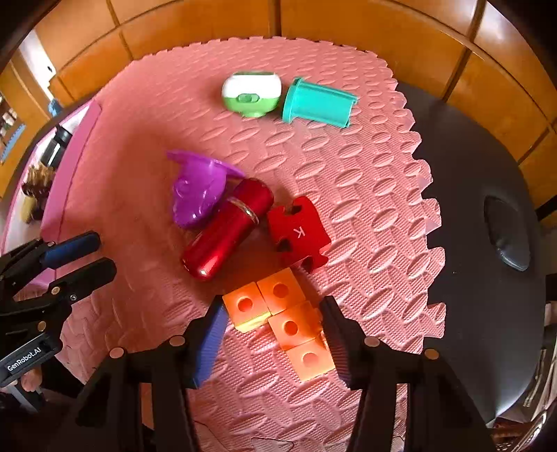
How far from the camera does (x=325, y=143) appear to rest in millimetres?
170

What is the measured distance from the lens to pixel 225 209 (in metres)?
0.122

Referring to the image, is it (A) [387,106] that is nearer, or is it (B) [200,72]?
(A) [387,106]

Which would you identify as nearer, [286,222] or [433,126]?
[286,222]

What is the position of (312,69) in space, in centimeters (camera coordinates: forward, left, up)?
(21.9, -5.3, 23.9)

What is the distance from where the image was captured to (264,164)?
162 mm

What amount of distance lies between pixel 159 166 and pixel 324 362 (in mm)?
199

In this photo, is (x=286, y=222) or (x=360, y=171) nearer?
(x=286, y=222)

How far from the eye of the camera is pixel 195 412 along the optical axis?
0.337ft

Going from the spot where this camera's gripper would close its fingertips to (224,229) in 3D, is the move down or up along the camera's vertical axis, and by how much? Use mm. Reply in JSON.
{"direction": "up", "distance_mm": 44}

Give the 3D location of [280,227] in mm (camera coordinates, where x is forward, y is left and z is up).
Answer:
(126, -4, 9)

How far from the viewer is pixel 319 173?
15.9 cm

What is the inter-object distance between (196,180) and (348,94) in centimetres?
14.9

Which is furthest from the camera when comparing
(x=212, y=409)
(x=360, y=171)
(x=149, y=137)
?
(x=149, y=137)

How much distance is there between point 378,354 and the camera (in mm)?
64

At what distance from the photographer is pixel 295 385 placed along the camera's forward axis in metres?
0.110

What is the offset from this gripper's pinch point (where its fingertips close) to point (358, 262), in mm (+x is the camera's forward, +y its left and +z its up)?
(6, -55, 23)

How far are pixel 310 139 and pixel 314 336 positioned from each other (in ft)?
0.513

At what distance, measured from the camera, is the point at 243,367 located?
114mm

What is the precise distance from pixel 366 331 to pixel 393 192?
0.111 metres

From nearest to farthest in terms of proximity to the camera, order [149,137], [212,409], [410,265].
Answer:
[212,409], [410,265], [149,137]

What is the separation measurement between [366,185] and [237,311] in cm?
13.2

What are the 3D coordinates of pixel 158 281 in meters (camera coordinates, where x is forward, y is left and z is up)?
(0.134, 0.081, -0.027)

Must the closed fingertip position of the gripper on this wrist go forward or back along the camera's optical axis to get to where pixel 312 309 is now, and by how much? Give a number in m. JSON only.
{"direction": "back", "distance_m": 0.024}

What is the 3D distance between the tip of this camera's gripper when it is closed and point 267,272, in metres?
0.019

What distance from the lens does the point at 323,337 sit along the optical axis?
0.100 metres

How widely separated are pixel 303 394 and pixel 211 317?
0.076m
